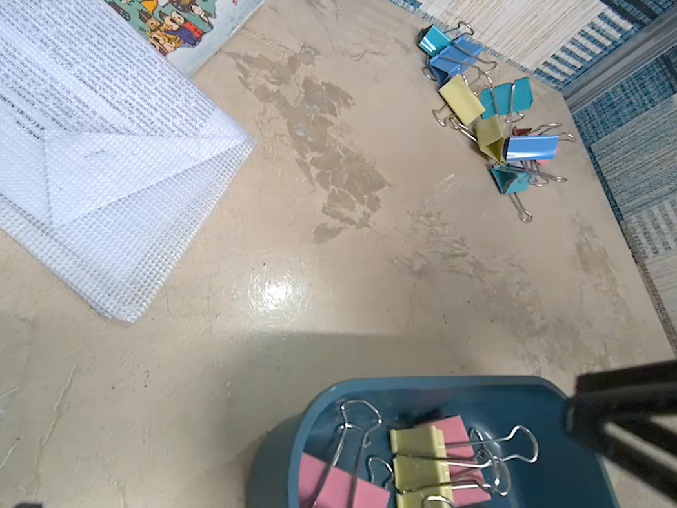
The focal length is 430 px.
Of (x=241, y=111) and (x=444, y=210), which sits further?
(x=444, y=210)

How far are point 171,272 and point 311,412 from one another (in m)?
0.116

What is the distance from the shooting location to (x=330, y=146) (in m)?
0.386

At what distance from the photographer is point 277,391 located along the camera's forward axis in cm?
25.9

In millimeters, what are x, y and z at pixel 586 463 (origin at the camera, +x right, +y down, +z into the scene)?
(161, 132, 318)

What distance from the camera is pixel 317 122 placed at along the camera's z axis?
387 millimetres

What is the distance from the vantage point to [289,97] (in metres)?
0.378

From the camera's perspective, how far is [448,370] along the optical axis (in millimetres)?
361

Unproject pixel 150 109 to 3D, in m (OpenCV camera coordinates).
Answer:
(-0.123, -0.088, 0.268)

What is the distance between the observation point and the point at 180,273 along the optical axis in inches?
9.82

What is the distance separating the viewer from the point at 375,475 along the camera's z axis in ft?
0.907

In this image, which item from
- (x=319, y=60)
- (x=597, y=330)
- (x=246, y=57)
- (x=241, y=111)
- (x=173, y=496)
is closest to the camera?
(x=173, y=496)

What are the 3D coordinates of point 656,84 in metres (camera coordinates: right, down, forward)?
(0.451, -0.229, 0.750)

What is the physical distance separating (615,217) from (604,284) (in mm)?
215

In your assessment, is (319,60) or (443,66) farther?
(443,66)

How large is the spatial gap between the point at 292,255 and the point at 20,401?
18.6cm

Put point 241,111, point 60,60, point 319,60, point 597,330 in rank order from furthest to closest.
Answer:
point 597,330, point 319,60, point 241,111, point 60,60

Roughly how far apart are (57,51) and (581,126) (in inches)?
31.69

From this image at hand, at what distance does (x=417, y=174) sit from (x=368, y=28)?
0.582 feet

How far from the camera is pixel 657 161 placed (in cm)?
73.4

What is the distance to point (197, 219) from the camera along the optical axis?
0.873ft

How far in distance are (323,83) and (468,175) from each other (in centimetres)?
19.1

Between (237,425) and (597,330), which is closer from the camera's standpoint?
(237,425)
